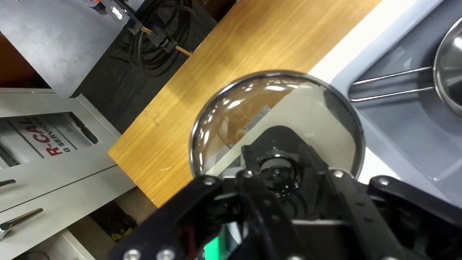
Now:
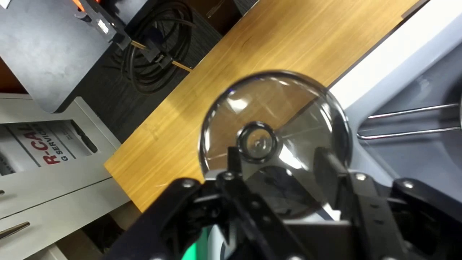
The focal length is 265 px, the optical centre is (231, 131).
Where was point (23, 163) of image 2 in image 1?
[27, 155]
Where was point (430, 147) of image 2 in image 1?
[410, 107]
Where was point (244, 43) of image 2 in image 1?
[238, 28]
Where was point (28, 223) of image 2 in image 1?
[41, 209]
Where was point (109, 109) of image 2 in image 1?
[106, 101]
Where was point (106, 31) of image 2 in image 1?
[120, 17]
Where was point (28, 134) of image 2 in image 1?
[29, 128]
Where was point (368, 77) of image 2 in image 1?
[355, 44]
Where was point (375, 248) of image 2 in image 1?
on the gripper
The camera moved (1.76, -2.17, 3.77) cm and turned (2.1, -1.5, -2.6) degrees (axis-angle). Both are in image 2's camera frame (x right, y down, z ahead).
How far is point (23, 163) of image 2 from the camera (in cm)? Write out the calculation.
Match in image 1: (27, 155)
Lens distortion: small
Corrected for the turn = (27, 155) rotated by (-2.1, 1.5, 2.6) degrees = (36, 155)
Shift in x = 36 − 23 = 13 px
Pixels from centre = 36 − 231 = -195 px
Depth = (focal length × move right − pixels from centre × move ahead) ÷ shift = (265 × 1.76 − (-195) × 3.77) ÷ 13 = (466.4 − (-735.15)) ÷ 13 = 1201.55 ÷ 13 = 92.4 cm
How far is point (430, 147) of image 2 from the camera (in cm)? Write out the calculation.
Match in image 1: (410, 107)
Lens distortion: small
Corrected for the turn = (410, 107) rotated by (-2.1, 1.5, 2.6) degrees = (421, 125)
Shift in y = 125 − 147 = -22 px
Pixels from centre = 125 − 131 = -6 px
Depth = (focal length × move down − pixels from centre × move ahead) ÷ shift = (265 × (-2.17) − (-6) × 3.77) ÷ (-22) = (-575.05 − (-22.62)) ÷ (-22) = -552.43 ÷ (-22) = 25.1 cm
